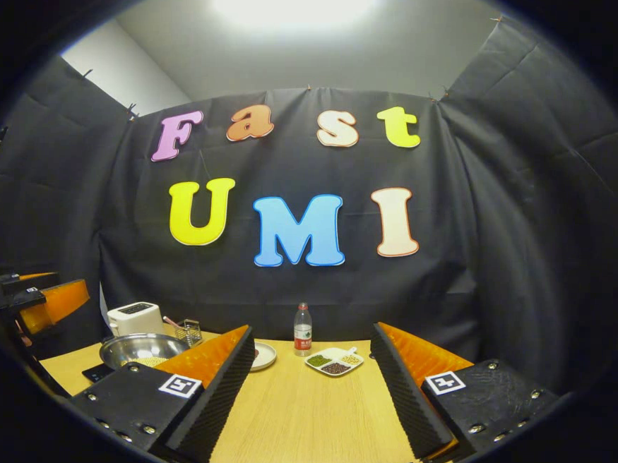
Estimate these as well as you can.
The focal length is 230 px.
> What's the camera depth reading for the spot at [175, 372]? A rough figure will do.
about 7 cm
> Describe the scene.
A gripper with black and orange fingers faces a light wooden table in front of a black cloth backdrop. Colorful letters on the cloth spell "Fast UMI". On the table are a metal bowl, a white appliance that looks like a toaster, a bottle, and a divided white dish holding small items.
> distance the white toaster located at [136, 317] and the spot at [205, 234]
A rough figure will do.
about 48 cm
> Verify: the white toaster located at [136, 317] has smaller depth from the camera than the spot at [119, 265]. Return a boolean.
true
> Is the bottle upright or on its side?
The bottle is standing upright.
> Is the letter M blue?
Yes, it's blue.
